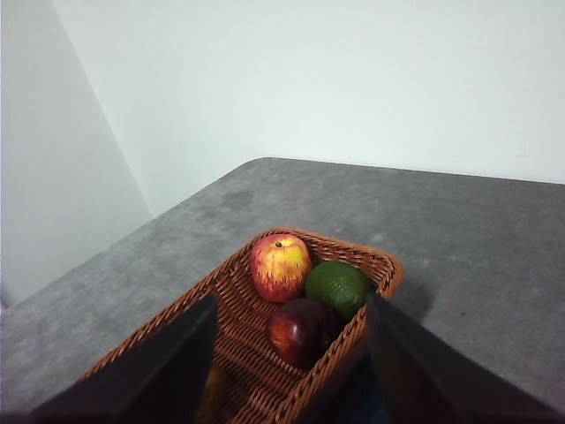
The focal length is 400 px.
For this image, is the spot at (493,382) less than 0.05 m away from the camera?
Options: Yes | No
No

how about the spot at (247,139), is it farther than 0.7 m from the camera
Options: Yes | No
Yes

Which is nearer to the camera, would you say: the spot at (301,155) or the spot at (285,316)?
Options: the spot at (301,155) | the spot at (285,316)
the spot at (285,316)

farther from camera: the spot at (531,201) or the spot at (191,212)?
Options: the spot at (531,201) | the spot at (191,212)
the spot at (191,212)

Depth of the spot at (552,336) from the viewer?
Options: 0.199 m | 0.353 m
0.353 m

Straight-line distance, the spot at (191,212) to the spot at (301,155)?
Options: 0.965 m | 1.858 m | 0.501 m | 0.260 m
0.260 m

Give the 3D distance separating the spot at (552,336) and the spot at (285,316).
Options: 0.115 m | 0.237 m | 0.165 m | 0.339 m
0.237 m

